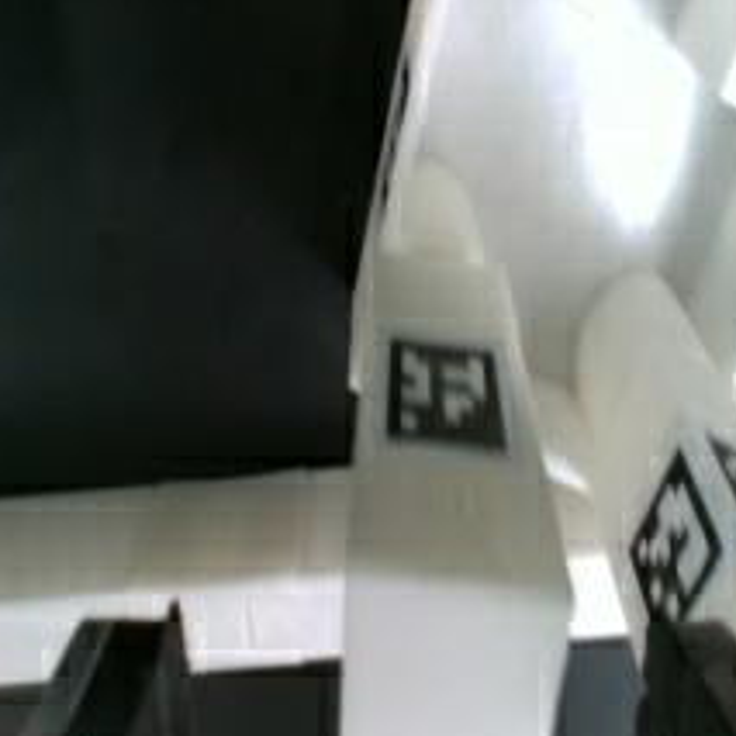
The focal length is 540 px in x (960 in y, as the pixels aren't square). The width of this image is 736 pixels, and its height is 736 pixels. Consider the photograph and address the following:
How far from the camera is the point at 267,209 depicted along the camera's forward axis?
6.50 inches

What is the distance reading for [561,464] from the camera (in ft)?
0.513

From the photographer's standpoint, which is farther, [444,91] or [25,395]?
[25,395]

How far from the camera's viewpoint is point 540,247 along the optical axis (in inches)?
6.54

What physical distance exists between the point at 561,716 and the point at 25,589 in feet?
0.671

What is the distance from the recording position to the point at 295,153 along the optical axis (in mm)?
160

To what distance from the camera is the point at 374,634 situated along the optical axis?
0.256 feet

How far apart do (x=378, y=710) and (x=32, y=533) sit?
0.515 feet

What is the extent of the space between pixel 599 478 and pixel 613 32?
0.069 m

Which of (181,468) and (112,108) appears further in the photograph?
(181,468)

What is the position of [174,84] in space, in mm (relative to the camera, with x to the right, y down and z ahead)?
(-54, -45, 154)

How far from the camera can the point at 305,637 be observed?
0.578ft

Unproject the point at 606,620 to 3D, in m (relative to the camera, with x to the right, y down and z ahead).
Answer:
(0.077, 0.046, 0.176)

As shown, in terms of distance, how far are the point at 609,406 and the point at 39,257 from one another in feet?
0.564

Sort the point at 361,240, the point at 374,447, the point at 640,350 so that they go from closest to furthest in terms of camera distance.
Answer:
1. the point at 374,447
2. the point at 640,350
3. the point at 361,240

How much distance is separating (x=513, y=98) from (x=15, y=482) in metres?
0.184

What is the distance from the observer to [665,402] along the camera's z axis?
0.435ft

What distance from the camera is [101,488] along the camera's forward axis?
19.8 cm

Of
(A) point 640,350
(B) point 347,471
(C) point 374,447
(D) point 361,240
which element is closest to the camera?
(C) point 374,447

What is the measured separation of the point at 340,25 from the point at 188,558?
104 millimetres

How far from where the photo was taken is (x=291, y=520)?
0.598 ft

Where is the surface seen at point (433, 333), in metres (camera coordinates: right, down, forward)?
(0.013, -0.004, 0.110)
